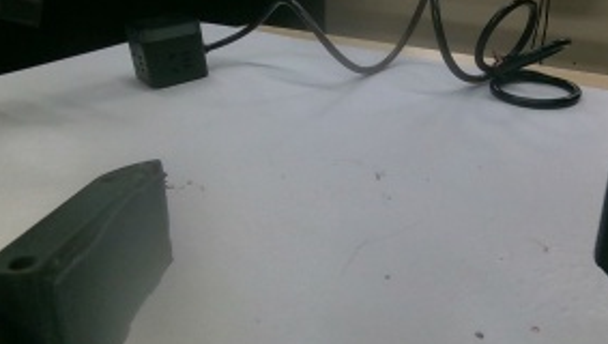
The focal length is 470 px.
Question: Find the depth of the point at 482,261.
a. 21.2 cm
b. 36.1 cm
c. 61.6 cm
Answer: a. 21.2 cm

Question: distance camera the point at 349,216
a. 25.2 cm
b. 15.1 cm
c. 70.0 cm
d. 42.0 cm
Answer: a. 25.2 cm

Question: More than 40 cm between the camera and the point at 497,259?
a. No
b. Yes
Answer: a. No

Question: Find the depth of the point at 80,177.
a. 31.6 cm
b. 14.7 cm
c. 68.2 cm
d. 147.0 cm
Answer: a. 31.6 cm

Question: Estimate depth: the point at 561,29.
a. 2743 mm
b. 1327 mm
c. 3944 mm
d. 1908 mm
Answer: b. 1327 mm

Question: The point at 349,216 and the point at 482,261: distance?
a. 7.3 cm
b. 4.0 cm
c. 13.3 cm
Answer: a. 7.3 cm

